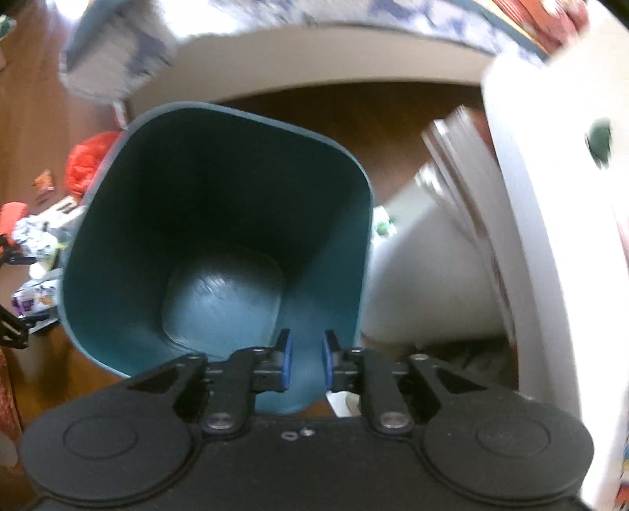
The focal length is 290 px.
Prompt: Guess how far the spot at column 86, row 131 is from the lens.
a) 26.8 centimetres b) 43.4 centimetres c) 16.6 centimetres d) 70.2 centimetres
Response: b) 43.4 centimetres

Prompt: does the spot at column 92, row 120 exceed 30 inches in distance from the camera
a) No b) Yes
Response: a) No

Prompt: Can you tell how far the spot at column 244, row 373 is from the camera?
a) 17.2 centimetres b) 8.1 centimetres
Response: b) 8.1 centimetres

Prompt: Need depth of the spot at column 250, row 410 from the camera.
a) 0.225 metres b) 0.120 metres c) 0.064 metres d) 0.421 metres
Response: c) 0.064 metres

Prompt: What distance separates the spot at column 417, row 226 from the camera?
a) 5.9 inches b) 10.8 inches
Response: b) 10.8 inches

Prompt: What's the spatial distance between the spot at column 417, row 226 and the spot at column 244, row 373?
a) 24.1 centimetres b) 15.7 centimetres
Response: a) 24.1 centimetres

